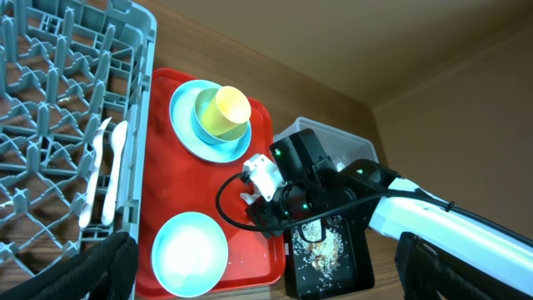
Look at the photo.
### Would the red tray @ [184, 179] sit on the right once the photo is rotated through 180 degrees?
Yes.

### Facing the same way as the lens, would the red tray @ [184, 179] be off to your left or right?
Left.

